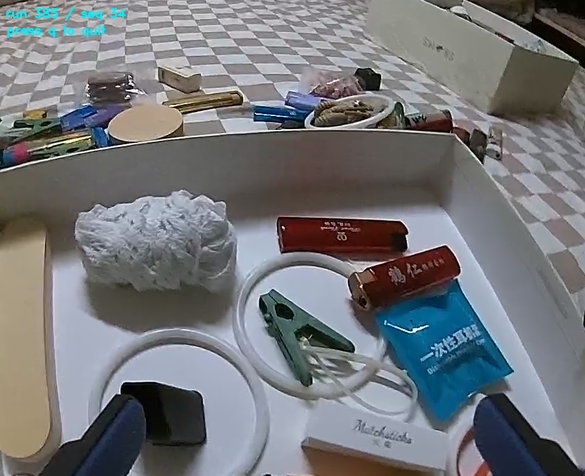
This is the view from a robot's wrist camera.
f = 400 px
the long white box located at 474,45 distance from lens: 20 inches.
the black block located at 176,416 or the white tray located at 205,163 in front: The black block.
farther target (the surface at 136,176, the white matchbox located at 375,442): The surface at 136,176.
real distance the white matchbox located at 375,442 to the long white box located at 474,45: 22 inches.
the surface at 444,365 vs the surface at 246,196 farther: The surface at 246,196.
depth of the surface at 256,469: 6 inches.
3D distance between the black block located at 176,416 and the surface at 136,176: 5 inches.
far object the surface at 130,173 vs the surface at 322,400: The surface at 130,173.
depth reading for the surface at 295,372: 7 inches.
